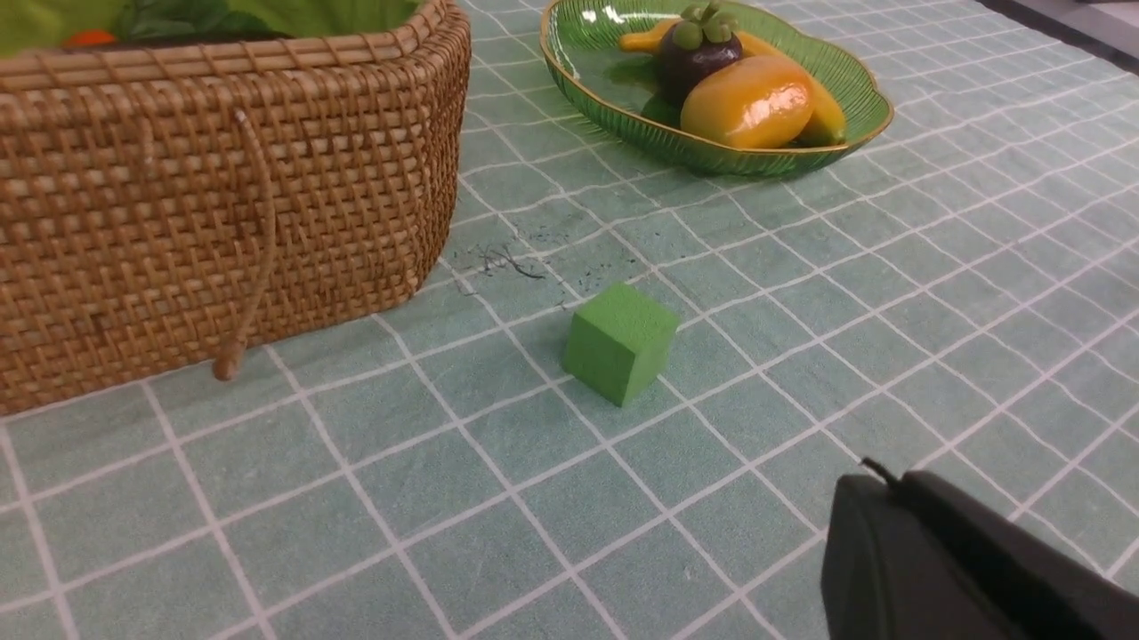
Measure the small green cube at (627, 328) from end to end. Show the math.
Physical size ≈ 4.8 cm
Edge pixels: (587, 386), (649, 297)
Apparent size = sqrt((649 - 587)^2 + (386 - 297)^2) = 108 px
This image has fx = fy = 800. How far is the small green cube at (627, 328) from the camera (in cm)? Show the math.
Distance = focal length * physical size / apparent size = 800 * 4.8 / 108 = 35.6 cm
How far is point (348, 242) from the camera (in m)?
0.33
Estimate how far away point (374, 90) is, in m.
0.29
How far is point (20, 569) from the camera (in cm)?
25.1
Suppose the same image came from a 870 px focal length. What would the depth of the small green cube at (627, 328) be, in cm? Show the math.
Distance = focal length * physical size / apparent size = 870 * 4.8 / 108 = 38.7 cm
